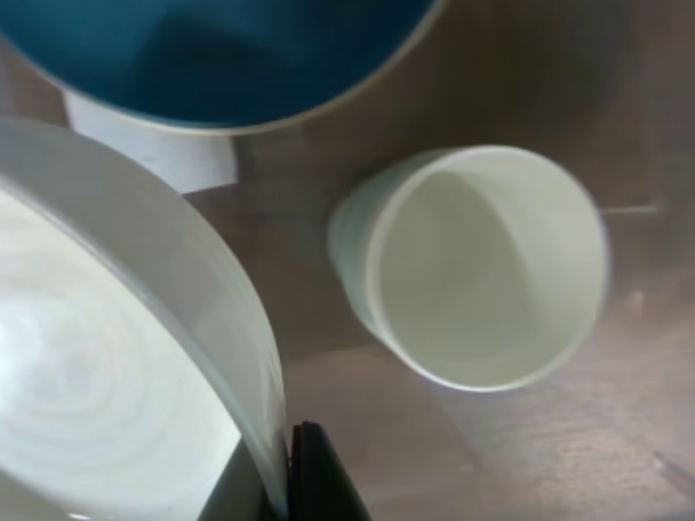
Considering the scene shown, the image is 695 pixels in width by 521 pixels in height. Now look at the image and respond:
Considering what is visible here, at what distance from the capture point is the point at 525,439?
0.359m

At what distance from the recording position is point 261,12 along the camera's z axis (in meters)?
0.272

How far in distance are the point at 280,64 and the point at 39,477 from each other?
0.195 metres

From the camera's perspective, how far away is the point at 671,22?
345 millimetres

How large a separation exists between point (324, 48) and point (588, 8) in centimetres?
15.7

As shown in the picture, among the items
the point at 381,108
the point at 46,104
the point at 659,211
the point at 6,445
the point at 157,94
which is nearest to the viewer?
the point at 6,445

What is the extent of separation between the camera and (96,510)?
14.3cm

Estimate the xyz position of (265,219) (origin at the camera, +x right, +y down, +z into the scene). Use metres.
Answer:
(-0.042, -0.021, 0.309)

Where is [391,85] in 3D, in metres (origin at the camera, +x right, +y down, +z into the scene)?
(0.022, -0.089, 0.314)

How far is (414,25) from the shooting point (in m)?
0.242

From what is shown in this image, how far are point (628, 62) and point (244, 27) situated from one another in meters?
0.209

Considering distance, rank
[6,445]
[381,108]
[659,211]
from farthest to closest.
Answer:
[659,211], [381,108], [6,445]

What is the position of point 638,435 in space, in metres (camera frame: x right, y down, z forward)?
(0.166, 0.100, 0.375)

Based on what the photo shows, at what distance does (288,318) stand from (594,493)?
0.208 metres

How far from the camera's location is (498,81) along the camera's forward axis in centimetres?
32.8

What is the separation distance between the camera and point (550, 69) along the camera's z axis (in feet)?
1.093

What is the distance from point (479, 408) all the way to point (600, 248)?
0.543ft

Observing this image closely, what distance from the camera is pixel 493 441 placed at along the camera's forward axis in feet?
1.164

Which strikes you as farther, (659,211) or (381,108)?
(659,211)

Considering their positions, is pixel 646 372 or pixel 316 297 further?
pixel 646 372

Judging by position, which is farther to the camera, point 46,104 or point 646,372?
point 646,372

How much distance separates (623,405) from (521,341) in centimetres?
18.3

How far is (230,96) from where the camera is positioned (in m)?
0.256
